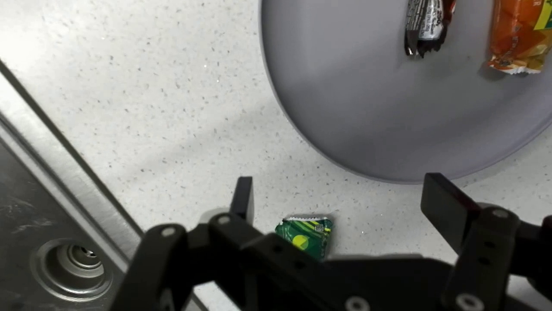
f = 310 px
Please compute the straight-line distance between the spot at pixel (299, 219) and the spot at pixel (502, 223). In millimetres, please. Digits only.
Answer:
196
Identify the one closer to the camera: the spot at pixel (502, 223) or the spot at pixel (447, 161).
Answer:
spot at pixel (502, 223)
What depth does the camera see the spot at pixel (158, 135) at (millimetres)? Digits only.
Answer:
266
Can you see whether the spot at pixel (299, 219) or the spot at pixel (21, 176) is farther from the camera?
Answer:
spot at pixel (21, 176)
